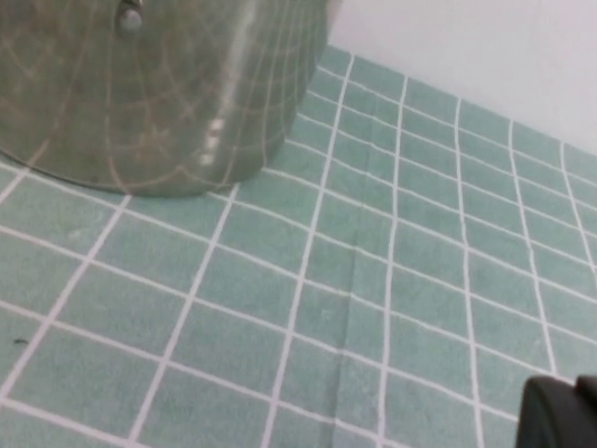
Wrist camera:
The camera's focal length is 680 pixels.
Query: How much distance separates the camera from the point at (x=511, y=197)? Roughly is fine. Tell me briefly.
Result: Estimated at 50 cm.
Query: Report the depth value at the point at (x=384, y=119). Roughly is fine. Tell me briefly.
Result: Approximately 52 cm.
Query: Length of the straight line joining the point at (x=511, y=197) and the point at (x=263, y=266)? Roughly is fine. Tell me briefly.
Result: They're about 23 cm apart.
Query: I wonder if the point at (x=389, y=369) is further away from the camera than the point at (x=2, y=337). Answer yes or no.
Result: yes
